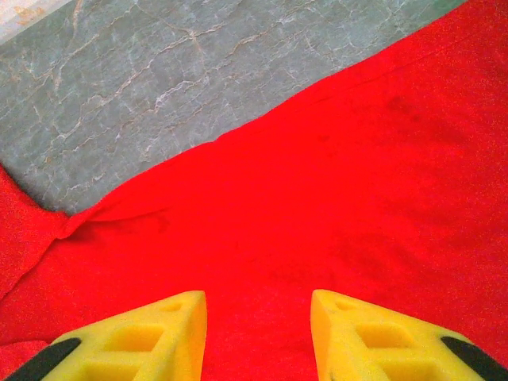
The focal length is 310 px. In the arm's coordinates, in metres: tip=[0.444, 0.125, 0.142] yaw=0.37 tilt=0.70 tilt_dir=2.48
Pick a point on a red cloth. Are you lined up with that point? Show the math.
Red cloth: at (362, 190)
Going straight down, the gripper lands at: (330, 264)
Offset right in the image ≈ 0.022 m
Offset up in the image ≈ 0.047 m
Image right, in the arm's axes = (cos(yaw), sin(yaw)) = (cos(0.37), sin(0.37)) = (0.932, 0.362)
Image up, in the arm's axes = (-sin(yaw), cos(yaw)) = (-0.362, 0.932)
Move = offset right × image right + offset up × image up = 0.022 × (0.932, 0.362) + 0.047 × (-0.362, 0.932) = (0.003, 0.052) m
Goal = tip + move = (0.444, 0.125) + (0.003, 0.052) = (0.447, 0.177) m
Length of the move = √(0.003² + 0.052²) = 0.052 m
Lined up (within 0.02 m)? 0.052 ≥ 0.02, so no
